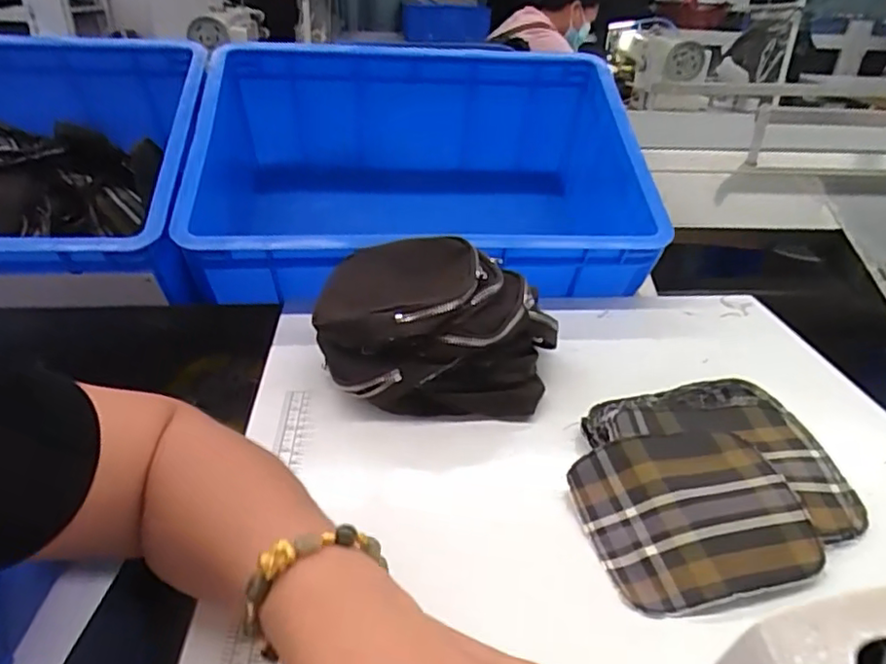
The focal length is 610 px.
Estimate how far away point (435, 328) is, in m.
0.488
